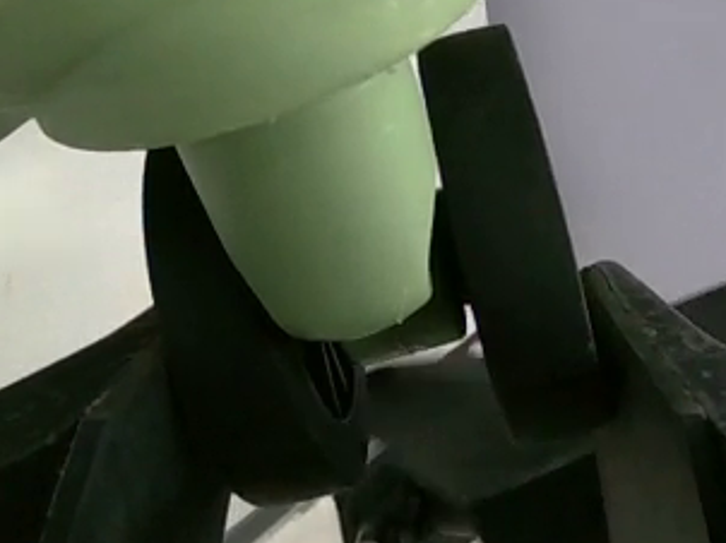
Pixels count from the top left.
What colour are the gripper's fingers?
Black

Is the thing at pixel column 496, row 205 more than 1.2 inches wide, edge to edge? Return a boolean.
False

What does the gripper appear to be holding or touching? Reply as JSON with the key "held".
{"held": "smooth green object with a tapered end"}

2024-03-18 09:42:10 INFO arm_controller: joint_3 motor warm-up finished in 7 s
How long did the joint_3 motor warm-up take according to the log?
7 s

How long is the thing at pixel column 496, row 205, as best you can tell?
Around 2.0 inches

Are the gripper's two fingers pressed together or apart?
The two fingers are apart, with part of an object between them.

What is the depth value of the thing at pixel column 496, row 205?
Around 4.2 inches

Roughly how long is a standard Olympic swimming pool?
50 metres

